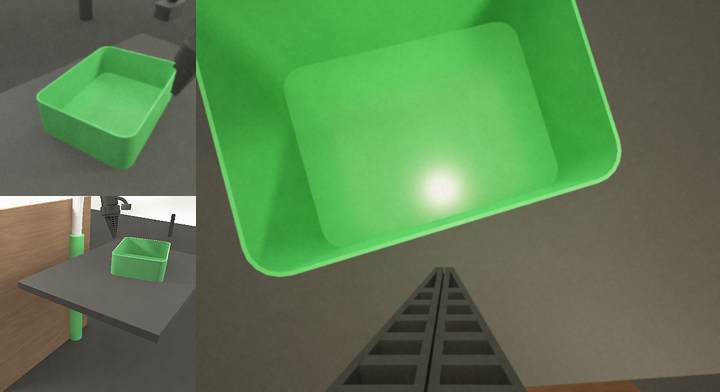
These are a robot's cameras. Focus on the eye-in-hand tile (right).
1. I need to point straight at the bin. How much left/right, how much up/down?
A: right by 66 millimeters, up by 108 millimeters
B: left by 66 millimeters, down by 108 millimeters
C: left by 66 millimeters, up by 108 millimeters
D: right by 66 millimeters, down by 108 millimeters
C
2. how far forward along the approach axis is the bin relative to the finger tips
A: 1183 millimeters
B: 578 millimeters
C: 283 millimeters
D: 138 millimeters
D
